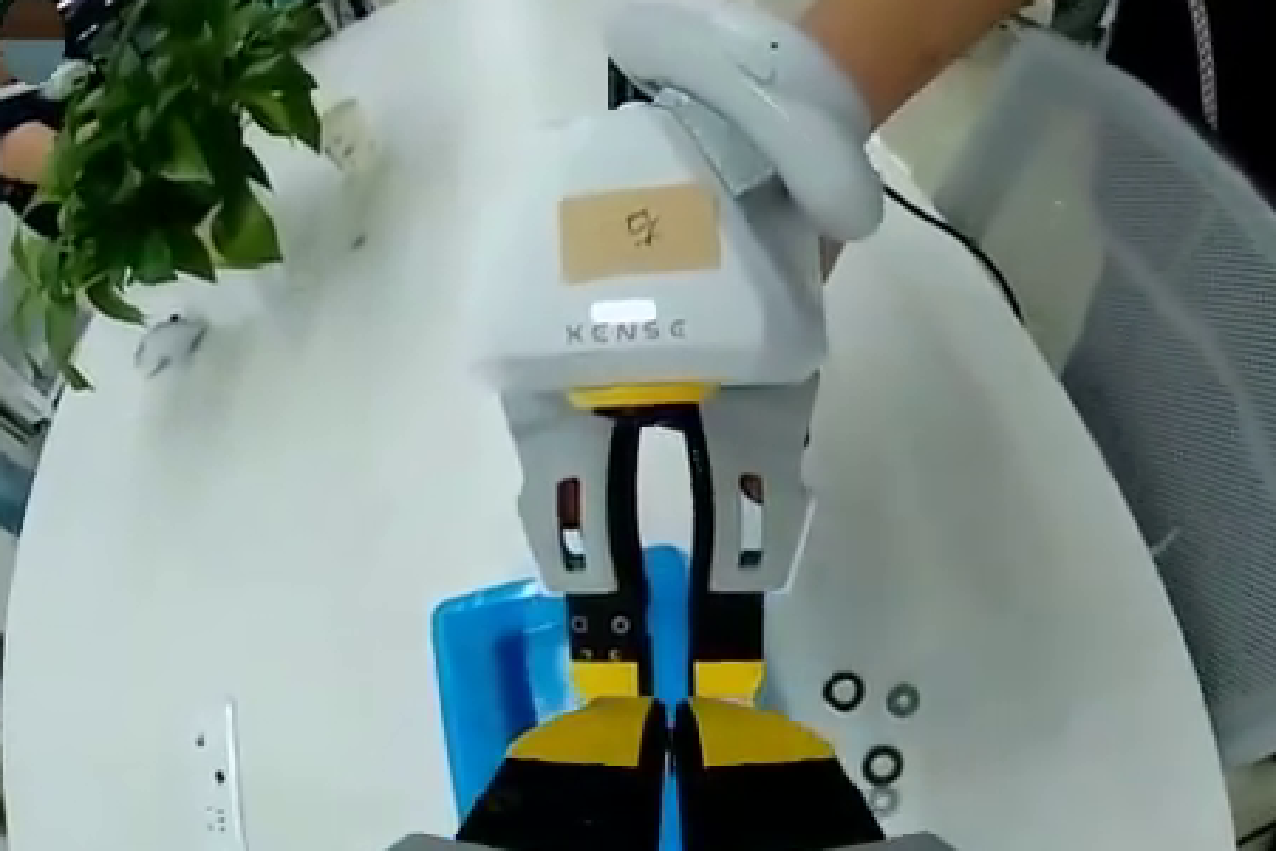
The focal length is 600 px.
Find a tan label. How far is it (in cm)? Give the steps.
Pixel: (632, 230)
Edge pixels: (561, 240), (716, 224)
Span in pixels = √((716 − 561)² + (240 − 224)²) = 156 px
Physical span ≈ 2.5 cm
Distance = focal length × physical span / span in pixels = 600 × 2.5 / 156 = 9.6 cm
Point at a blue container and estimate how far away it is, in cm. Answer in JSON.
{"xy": [499, 637], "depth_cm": 28.5}
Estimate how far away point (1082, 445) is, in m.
0.28
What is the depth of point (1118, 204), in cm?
27.4
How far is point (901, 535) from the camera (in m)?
0.28
